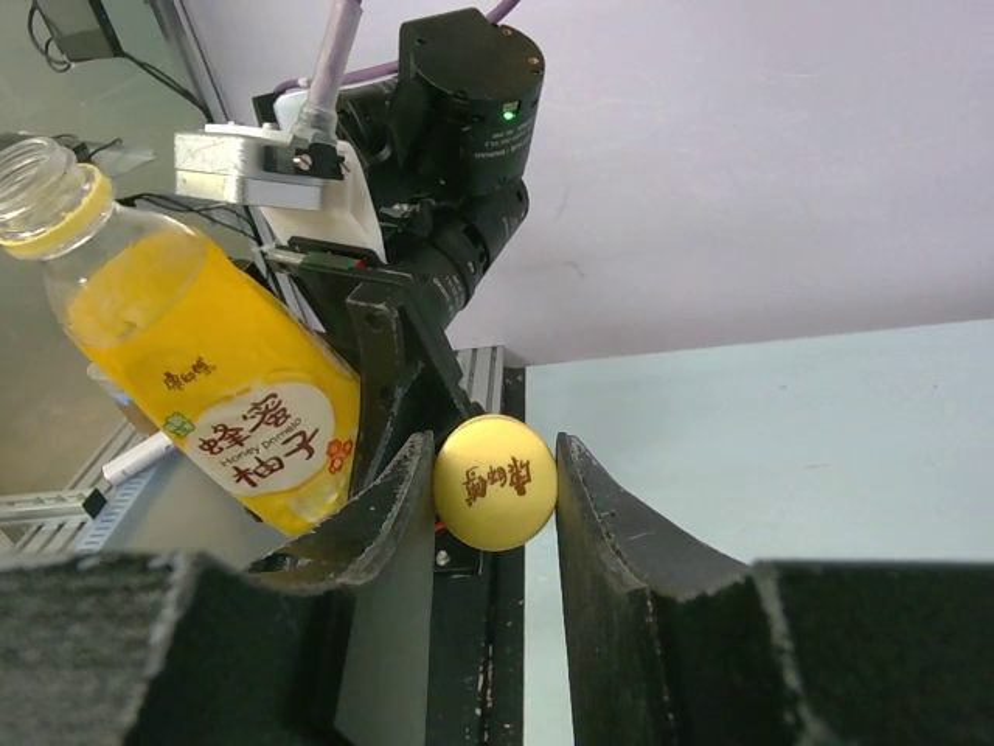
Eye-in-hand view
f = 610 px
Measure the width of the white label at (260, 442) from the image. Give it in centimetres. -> Approx. 5.1 centimetres
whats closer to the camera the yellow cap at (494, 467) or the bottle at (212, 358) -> The yellow cap
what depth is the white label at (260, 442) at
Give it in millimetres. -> Approx. 224 millimetres
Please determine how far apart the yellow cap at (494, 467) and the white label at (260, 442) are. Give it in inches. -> Approx. 5.4 inches
